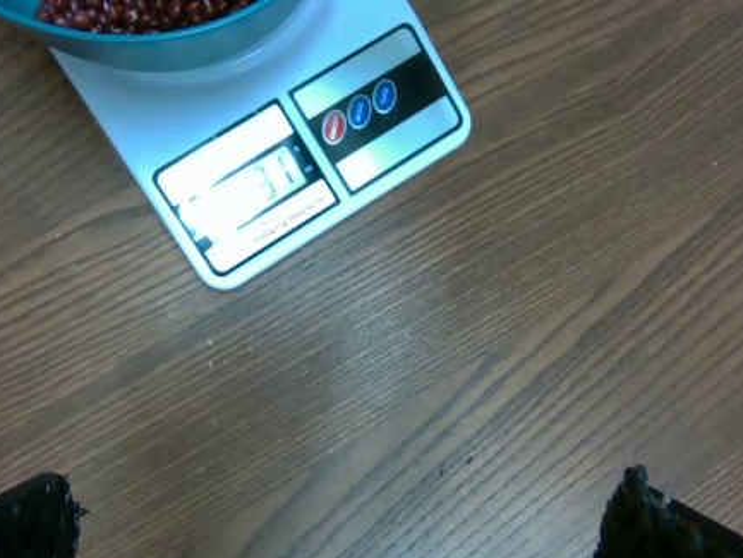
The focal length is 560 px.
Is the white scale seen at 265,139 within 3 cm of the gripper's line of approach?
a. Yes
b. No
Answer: b. No
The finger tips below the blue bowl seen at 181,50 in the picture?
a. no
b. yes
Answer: b. yes
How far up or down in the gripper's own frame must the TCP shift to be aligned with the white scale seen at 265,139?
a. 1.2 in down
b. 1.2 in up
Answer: b. 1.2 in up
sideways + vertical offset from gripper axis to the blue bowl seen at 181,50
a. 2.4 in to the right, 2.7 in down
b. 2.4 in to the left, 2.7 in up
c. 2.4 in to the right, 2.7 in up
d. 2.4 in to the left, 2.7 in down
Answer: b. 2.4 in to the left, 2.7 in up
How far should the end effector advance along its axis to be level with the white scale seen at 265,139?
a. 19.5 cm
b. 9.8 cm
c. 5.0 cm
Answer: a. 19.5 cm
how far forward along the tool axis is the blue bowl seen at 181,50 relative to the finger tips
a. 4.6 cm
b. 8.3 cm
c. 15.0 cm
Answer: c. 15.0 cm
